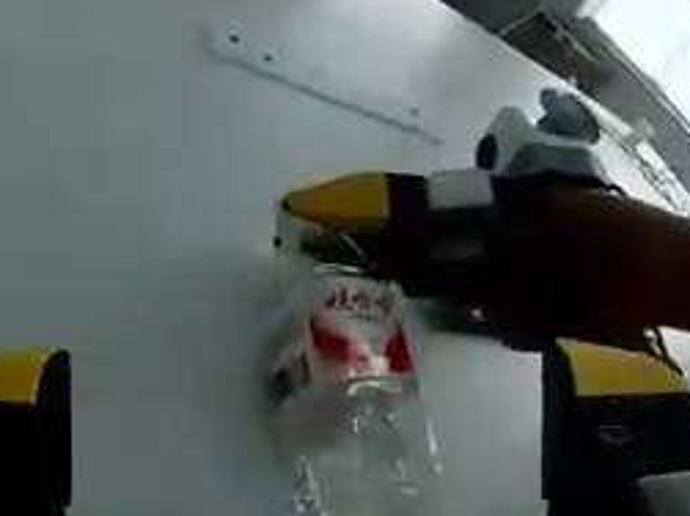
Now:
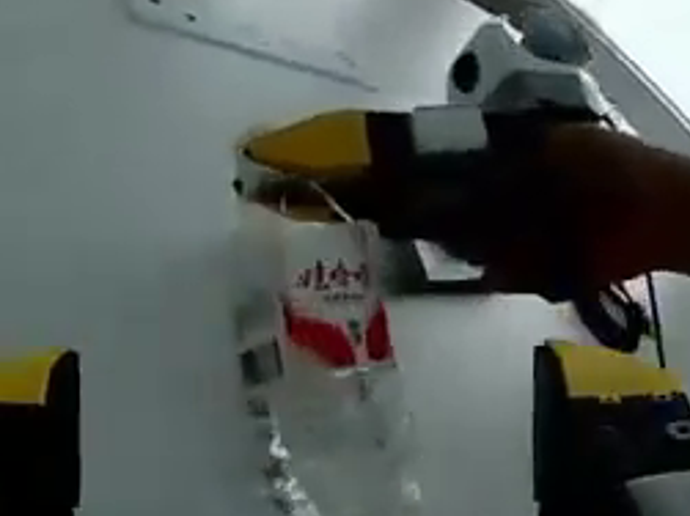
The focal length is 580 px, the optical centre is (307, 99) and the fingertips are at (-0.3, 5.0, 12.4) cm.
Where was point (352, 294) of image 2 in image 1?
[373, 316]
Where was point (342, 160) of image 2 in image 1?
[366, 212]
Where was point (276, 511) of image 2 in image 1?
[300, 515]
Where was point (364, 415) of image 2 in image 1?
[383, 424]
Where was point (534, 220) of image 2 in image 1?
[545, 276]
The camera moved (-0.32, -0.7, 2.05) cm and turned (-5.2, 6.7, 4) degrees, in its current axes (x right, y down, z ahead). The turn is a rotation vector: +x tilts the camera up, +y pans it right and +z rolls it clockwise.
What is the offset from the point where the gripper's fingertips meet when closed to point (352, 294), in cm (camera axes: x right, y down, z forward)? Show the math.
In image 1: (373, 316)
Lens distortion: too large to triangulate
Depth: about 21.1 cm
Right of the camera: about 1.7 cm
Down from the camera: about 7.4 cm
From the fingertips = (right, down, depth) - fingertips = (1.7, 7.4, 21.1) - (-0.3, 5.0, 12.4) = (2.0, 2.4, 8.7) cm
Is that point where the fingertips would close? no
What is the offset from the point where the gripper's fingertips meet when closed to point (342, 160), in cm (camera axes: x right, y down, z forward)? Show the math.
In image 1: (366, 212)
Lens distortion: too large to triangulate
Depth: about 23.1 cm
Right of the camera = (x - centre x) * depth / focal length = (342 - 307) * 23.1 / 580 = 1.4 cm
Down from the camera = (y - centre y) * depth / focal length = (160 - 99) * 23.1 / 580 = 2.4 cm
From the fingertips = (right, down, depth) - fingertips = (1.4, 2.4, 23.1) - (-0.3, 5.0, 12.4) = (1.7, -2.6, 10.7) cm
Is that point where the fingertips would close? no
